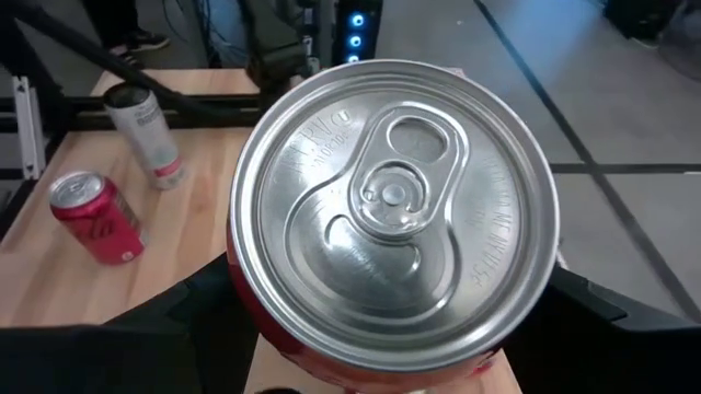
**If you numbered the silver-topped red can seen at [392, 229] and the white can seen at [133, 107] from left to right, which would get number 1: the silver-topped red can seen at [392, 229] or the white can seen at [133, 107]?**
the white can

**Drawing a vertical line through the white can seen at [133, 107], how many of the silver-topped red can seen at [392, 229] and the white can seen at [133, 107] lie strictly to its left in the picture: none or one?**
none

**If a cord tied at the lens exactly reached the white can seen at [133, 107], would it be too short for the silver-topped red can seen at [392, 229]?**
no

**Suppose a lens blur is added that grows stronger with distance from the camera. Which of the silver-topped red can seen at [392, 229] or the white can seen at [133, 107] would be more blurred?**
the white can

